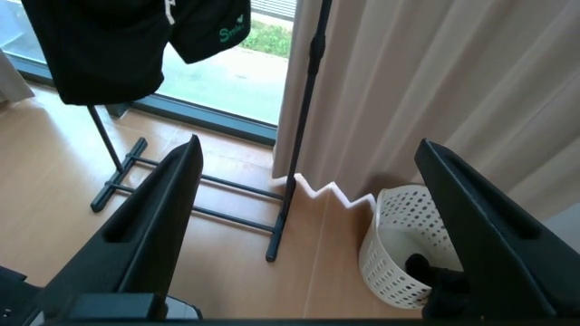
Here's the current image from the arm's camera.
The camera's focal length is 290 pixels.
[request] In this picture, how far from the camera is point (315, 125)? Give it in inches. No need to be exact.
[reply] 45 in.
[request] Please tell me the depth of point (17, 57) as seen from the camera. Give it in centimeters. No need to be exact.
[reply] 153 cm.
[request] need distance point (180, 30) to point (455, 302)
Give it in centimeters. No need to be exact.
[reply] 110 cm.
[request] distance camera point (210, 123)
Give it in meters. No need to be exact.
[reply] 1.51 m.
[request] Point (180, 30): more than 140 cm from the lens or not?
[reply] No.
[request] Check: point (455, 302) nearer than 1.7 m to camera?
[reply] Yes.
